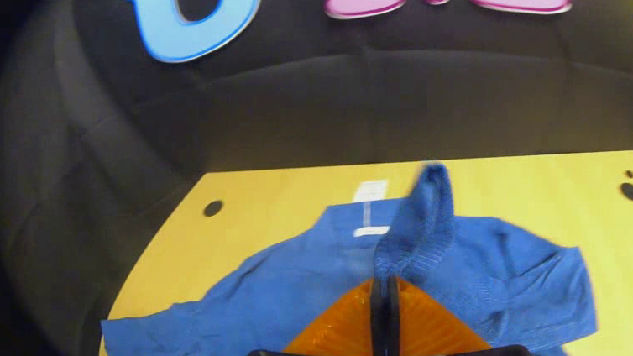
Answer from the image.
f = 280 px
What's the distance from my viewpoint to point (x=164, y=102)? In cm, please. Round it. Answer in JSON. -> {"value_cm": 51}
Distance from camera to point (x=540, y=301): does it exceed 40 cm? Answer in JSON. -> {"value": false}
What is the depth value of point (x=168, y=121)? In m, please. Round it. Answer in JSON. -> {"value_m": 0.54}
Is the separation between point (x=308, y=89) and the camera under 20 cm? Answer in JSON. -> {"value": false}
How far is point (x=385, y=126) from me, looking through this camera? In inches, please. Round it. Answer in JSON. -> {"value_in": 18}
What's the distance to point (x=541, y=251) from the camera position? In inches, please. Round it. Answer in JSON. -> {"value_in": 9}
